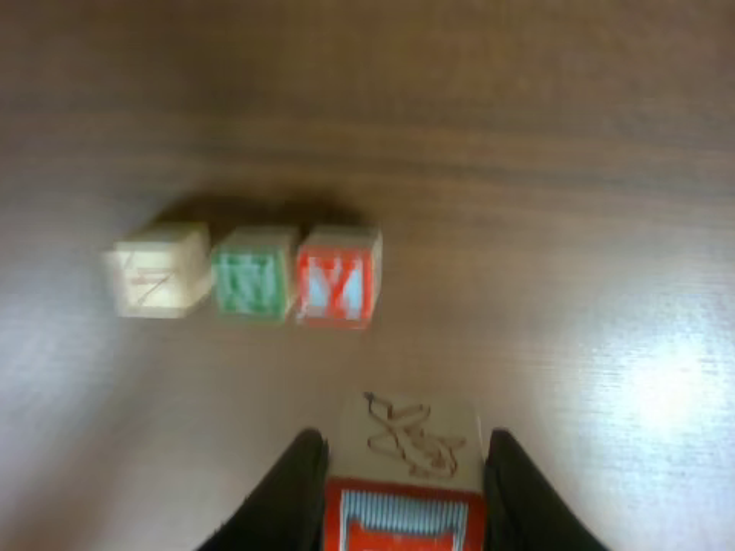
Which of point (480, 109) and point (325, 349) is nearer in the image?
point (480, 109)

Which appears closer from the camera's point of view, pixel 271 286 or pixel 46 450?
pixel 271 286

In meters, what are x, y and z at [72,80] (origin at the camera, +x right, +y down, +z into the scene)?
(-0.125, -0.083, 0.219)

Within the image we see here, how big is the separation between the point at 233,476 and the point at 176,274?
145mm

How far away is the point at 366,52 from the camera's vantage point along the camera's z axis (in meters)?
0.20

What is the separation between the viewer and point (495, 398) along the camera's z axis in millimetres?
251

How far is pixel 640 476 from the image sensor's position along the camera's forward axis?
0.845 ft

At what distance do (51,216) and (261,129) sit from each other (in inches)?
4.49

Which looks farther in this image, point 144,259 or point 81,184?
point 81,184

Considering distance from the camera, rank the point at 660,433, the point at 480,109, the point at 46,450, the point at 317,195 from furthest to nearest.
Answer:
the point at 46,450, the point at 660,433, the point at 317,195, the point at 480,109

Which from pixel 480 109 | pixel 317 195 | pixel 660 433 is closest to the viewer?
pixel 480 109

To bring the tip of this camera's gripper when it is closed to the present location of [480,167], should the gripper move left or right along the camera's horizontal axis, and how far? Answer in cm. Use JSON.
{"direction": "right", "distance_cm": 4.1}

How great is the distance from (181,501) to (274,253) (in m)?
0.19

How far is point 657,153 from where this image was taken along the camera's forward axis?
19.6cm

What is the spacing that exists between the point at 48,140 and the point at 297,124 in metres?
0.12

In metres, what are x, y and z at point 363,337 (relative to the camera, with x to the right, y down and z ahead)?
(-0.001, 0.031, 0.247)

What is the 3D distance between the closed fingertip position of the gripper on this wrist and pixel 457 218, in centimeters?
14.1

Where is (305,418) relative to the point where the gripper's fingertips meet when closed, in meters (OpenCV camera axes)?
(-0.040, 0.043, 0.177)

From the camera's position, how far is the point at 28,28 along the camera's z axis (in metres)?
0.21

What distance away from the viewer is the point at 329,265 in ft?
0.65

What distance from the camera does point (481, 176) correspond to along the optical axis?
21.0 cm

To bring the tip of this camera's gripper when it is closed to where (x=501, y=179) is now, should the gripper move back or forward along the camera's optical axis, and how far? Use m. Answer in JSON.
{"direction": "forward", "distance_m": 0.114}

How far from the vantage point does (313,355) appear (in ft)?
0.84

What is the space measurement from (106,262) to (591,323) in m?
0.24

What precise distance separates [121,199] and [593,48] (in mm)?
214

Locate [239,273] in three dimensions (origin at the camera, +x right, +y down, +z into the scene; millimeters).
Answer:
(-52, -1, 207)

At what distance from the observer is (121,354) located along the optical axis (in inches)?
10.68
